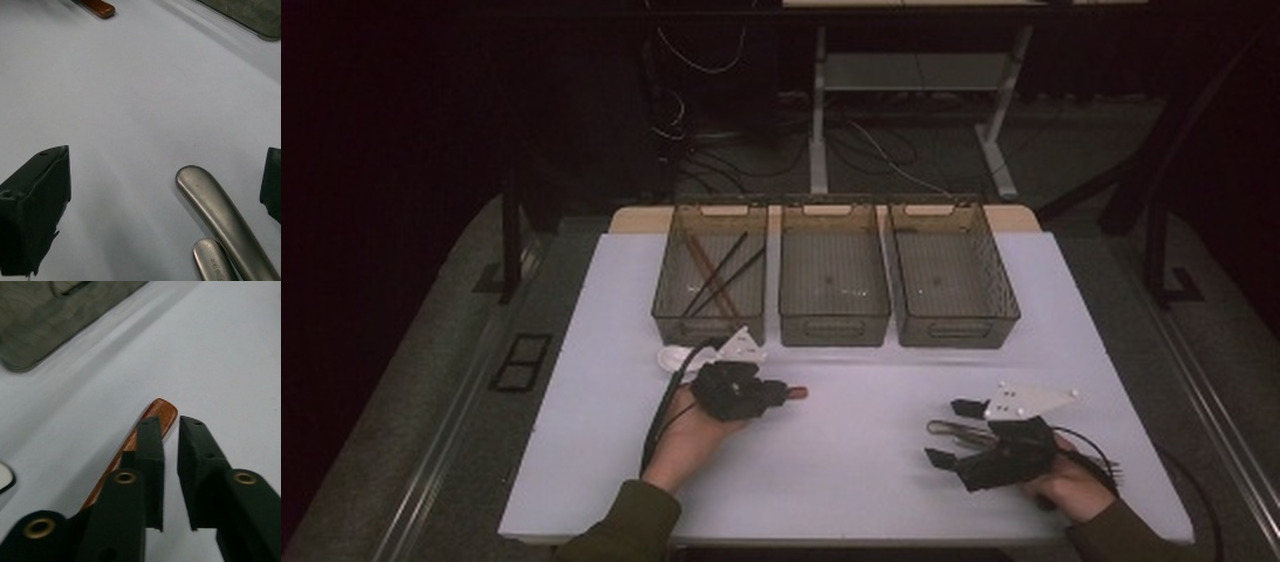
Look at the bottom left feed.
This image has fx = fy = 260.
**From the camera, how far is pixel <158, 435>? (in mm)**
90

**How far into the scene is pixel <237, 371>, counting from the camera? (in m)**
0.170

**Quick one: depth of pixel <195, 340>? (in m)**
0.179

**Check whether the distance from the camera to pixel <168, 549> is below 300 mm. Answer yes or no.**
Yes

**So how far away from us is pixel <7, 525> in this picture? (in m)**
0.109

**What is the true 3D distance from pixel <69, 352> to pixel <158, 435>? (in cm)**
9.7

